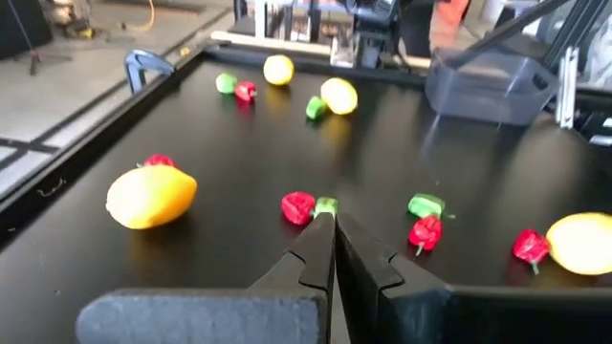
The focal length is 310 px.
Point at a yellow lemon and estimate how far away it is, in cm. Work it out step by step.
Location: (151, 192)
Edge pixels: (151, 165), (151, 226)
Apparent size = 226 - 165 = 61 px
Physical size ≈ 5.8 cm
Depth = focal length × physical size / apparent size = 310 × 5.8 / 61 = 29.5 cm
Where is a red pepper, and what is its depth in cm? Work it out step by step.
Location: (532, 247)
Edge pixels: (524, 260), (539, 233)
Apparent size = √((539 - 524)² + (260 - 233)²) = 31 px
Physical size ≈ 3.1 cm
Depth = focal length × physical size / apparent size = 310 × 3.1 / 31 = 31.0 cm
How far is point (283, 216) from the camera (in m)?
0.337
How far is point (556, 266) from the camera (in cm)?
31.4
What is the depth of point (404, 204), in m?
0.368
